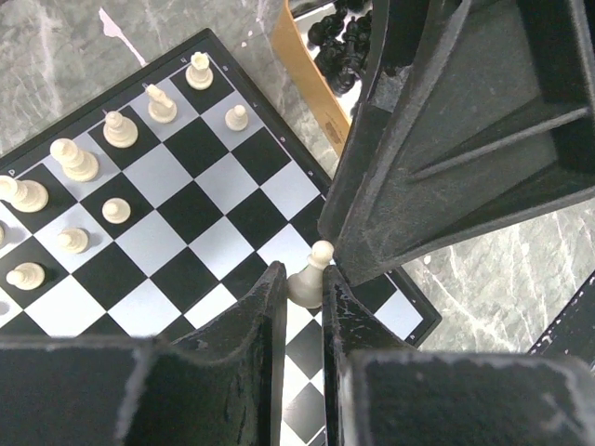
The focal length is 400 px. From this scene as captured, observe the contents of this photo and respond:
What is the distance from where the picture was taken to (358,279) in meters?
0.121

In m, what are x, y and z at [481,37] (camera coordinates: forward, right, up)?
(0.100, 0.048, 0.048)

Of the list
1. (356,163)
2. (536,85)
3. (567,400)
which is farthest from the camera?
(356,163)

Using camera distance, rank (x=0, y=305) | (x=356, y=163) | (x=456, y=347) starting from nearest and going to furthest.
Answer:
(x=356, y=163)
(x=0, y=305)
(x=456, y=347)

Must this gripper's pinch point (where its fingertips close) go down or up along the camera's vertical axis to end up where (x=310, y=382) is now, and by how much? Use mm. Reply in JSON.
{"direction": "down", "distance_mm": 95}

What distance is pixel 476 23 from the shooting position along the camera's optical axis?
0.099 meters

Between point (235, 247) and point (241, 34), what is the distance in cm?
16.3

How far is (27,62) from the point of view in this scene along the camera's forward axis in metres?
0.272

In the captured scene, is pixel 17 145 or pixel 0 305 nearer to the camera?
pixel 0 305

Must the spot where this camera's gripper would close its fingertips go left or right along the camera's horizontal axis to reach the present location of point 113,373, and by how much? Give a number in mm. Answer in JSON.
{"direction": "left", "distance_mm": 19}

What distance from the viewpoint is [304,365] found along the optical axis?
0.285m

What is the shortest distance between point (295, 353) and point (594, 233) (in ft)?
1.082

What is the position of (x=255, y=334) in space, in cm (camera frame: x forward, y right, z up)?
(8.4, -0.9, -2.3)

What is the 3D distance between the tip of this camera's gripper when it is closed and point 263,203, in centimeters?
14.4

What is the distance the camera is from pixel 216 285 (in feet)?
0.899

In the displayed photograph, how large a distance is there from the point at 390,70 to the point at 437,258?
0.233m

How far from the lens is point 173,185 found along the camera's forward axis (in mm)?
272

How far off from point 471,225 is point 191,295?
0.665ft

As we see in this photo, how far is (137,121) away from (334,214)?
0.597ft

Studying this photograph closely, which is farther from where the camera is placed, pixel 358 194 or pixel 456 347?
pixel 456 347

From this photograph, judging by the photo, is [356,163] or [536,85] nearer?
[536,85]

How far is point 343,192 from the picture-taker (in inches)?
5.68

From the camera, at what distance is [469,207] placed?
11.6 centimetres

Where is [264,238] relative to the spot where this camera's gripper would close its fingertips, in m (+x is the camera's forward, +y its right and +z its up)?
(0.136, -0.027, 0.008)

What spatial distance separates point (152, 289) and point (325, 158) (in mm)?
159

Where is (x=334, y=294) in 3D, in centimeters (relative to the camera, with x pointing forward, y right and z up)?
(11.0, 1.0, -1.9)

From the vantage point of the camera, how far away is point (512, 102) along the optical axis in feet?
0.350
